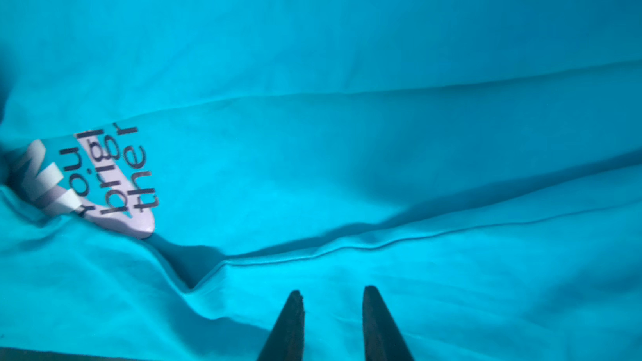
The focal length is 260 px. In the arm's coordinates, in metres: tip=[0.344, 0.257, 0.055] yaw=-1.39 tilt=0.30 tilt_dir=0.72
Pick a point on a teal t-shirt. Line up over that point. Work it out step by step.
Teal t-shirt: at (357, 139)
Going straight down, the gripper lands at: (336, 253)
Gap right in the picture ≈ 0.009 m
Gap up in the picture ≈ 0.051 m
Picture right, in the arm's axes = (cos(yaw), sin(yaw)) = (cos(-1.39), sin(-1.39)) = (0.180, -0.984)
Picture up, in the arm's axes = (-sin(yaw), cos(yaw)) = (0.984, 0.180)
Move = gap right × picture right + gap up × picture up = 0.009 × (0.180, -0.984) + 0.051 × (0.984, 0.180) = (0.052, 0.000) m
Target = tip + move = (0.344, 0.257) + (0.052, 0.000) = (0.396, 0.257) m
Length of the move = √(0.052² + 0.000²) = 0.052 m
Already lined up (within 0.02 m)? 0.052 ≥ 0.02, so no
